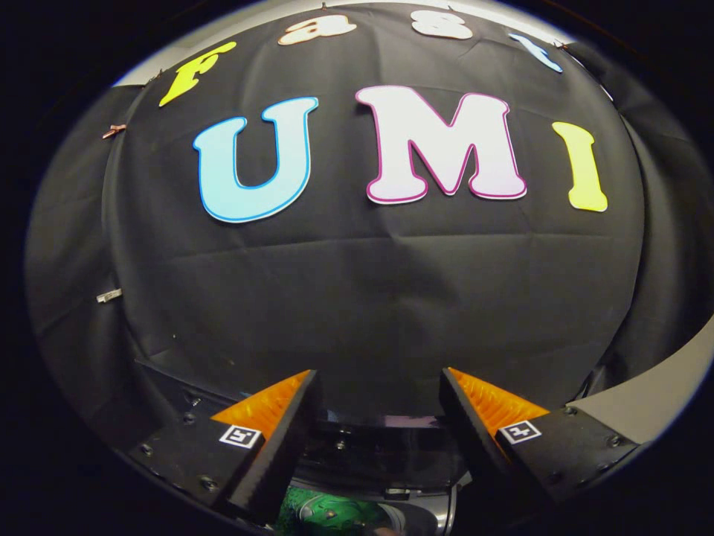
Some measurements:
Prompt: what is distance between the black cloth wall seen at (375, 298) and point (520, 243)
Response: 35.6 centimetres.

Prompt: what is distance between point (314, 254) and point (194, 317)
Response: 40.7 centimetres.

Prompt: what is distance between point (370, 377) and point (483, 219)
Response: 49.5 centimetres.

